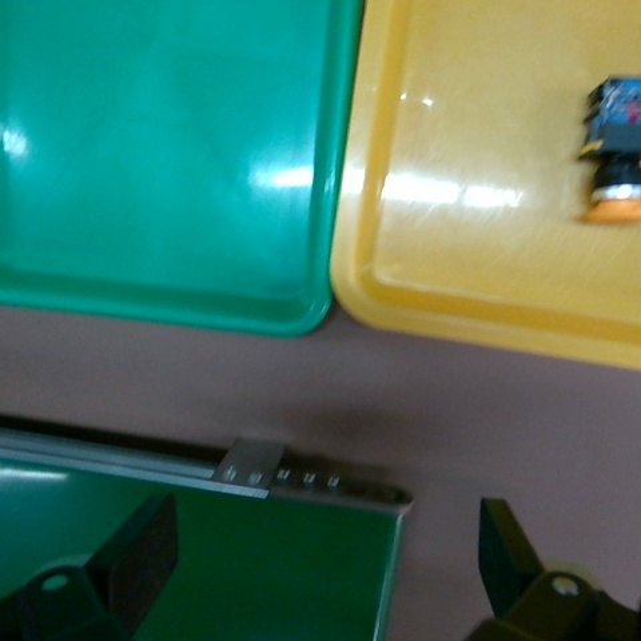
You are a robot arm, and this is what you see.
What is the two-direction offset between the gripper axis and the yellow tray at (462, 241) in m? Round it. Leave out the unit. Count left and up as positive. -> (-0.07, +0.09)
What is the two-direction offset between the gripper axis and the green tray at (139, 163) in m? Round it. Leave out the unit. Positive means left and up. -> (+0.13, +0.14)
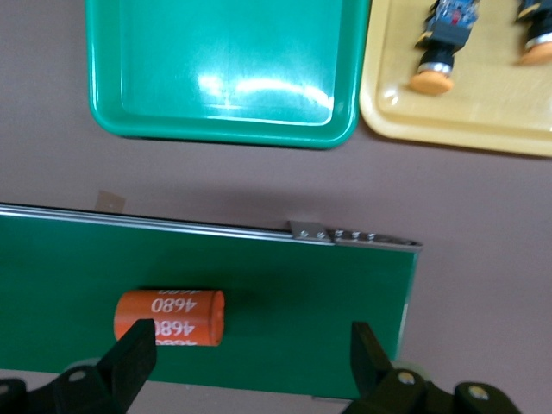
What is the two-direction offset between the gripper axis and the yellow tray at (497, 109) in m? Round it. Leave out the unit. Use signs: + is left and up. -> (-0.23, +0.14)
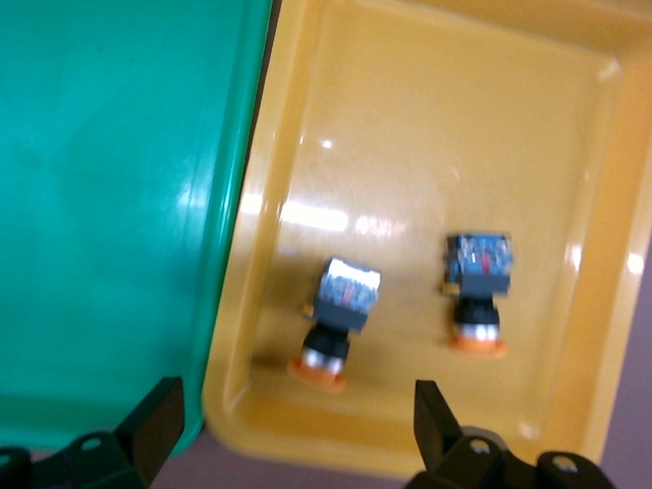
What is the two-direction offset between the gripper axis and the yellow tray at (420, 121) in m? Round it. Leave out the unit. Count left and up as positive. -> (-0.08, +0.13)
